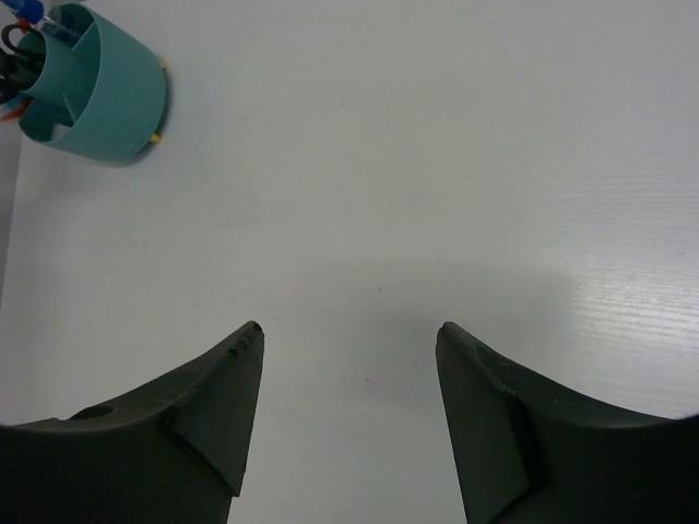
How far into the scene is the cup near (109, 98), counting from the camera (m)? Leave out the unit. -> 0.419
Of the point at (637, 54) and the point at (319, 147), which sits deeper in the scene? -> point at (319, 147)
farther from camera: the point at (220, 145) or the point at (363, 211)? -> point at (220, 145)
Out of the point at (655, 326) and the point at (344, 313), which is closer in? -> point at (655, 326)
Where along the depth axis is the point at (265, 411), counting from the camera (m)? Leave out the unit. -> 0.410
